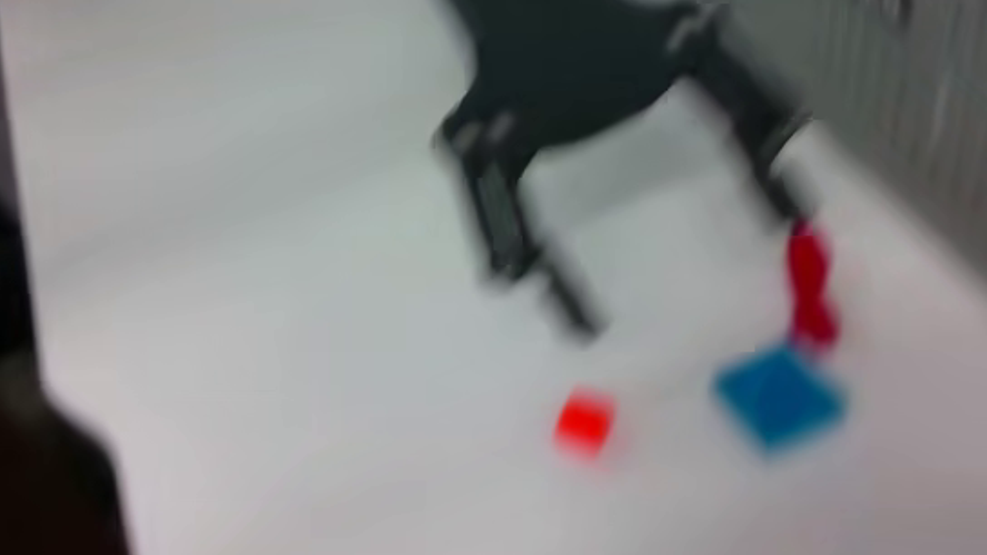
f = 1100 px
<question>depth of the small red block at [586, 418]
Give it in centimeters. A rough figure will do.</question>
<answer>39 cm</answer>
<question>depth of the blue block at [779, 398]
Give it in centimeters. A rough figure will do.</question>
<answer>37 cm</answer>
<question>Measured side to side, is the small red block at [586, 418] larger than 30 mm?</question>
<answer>no</answer>
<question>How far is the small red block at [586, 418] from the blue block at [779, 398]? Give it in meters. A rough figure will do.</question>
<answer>0.06 m</answer>
